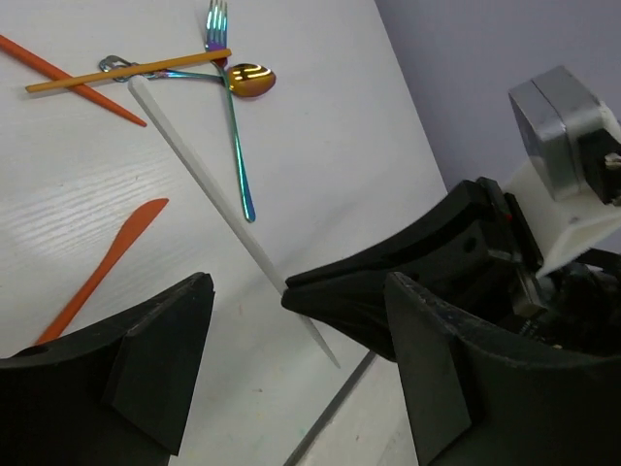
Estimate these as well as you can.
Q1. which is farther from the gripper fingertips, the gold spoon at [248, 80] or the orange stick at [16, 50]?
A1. gold spoon

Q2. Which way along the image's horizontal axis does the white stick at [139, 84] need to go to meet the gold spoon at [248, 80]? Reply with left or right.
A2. right

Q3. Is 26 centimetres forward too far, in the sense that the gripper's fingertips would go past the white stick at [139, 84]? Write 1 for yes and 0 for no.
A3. 1

